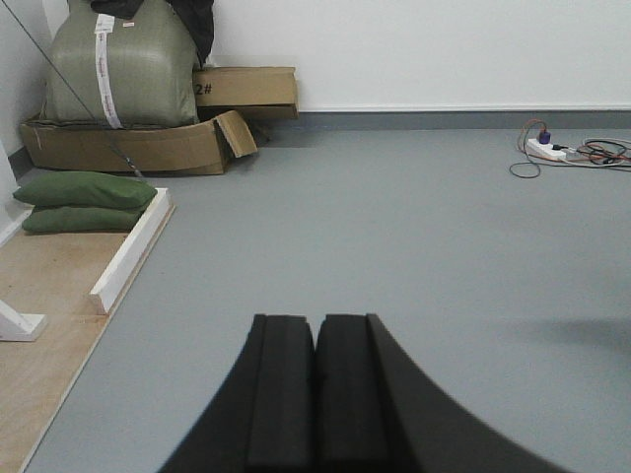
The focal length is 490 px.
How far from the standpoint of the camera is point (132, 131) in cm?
213.0

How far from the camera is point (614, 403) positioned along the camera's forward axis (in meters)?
1.164

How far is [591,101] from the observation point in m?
2.598

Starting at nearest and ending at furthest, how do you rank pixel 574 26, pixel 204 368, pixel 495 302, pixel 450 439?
1. pixel 450 439
2. pixel 204 368
3. pixel 495 302
4. pixel 574 26

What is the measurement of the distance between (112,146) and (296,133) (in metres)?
0.978

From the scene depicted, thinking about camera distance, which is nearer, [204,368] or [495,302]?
[204,368]

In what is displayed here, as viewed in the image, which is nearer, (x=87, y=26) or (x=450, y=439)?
(x=450, y=439)

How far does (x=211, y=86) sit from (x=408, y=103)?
3.429 ft

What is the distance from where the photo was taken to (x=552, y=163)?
231.0 centimetres

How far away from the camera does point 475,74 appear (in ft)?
8.352

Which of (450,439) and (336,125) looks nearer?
(450,439)

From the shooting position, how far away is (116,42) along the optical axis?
2064 mm

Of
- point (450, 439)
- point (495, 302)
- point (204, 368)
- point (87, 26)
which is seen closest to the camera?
point (450, 439)

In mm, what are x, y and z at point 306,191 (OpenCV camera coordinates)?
(-41, -123, 2117)

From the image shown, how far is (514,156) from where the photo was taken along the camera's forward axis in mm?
2381

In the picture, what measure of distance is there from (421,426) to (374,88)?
2645mm

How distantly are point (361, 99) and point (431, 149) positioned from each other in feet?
1.575

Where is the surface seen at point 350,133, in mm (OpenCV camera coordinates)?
(191, -476, 2686)

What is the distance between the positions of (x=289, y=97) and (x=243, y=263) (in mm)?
1005

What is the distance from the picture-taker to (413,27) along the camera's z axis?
2.430m

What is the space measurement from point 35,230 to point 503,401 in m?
1.665

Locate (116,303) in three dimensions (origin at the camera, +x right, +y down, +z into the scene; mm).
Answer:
(-607, 254, 1502)

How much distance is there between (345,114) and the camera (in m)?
2.685
